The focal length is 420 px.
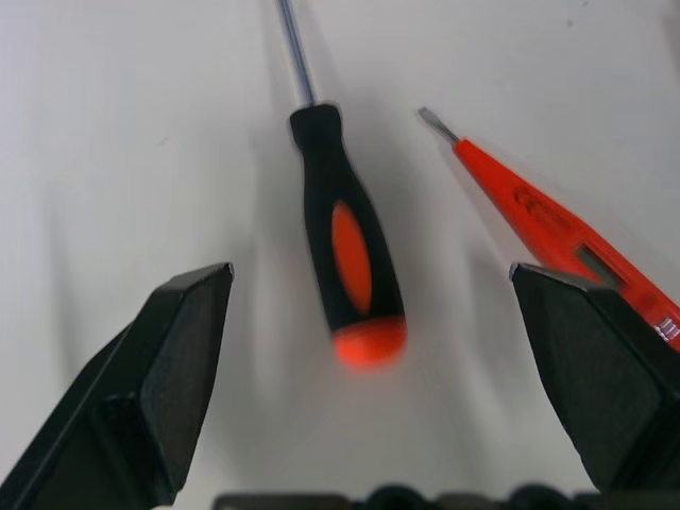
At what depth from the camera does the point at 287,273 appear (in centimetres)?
13.1

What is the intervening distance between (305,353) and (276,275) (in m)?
0.026

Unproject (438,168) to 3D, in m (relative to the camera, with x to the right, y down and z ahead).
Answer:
(0.033, -0.029, 0.141)

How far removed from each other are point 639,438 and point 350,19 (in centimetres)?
15.6

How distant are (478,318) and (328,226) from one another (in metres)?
0.053

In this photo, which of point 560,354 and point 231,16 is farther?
point 231,16

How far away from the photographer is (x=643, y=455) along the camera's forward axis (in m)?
0.062

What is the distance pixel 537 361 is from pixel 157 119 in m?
0.142

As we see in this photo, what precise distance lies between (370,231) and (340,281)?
0.018m

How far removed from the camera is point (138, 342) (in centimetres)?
6.5

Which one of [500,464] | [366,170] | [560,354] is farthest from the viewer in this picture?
[366,170]

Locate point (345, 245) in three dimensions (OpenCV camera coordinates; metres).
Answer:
(0.002, -0.003, 0.126)

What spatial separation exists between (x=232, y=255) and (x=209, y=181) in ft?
0.092

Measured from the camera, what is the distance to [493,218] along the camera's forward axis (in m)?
0.136

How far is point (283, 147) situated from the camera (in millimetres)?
144

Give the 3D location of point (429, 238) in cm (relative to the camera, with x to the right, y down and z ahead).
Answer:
(2.9, -0.5, 13.4)

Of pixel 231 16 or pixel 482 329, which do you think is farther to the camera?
pixel 231 16

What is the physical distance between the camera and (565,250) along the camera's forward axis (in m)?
0.129

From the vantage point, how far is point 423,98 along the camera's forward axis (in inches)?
5.83

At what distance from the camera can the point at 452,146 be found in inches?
5.64

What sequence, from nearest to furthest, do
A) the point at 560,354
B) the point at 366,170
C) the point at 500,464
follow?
the point at 560,354
the point at 500,464
the point at 366,170

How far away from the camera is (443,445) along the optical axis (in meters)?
0.117

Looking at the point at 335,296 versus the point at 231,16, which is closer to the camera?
the point at 335,296
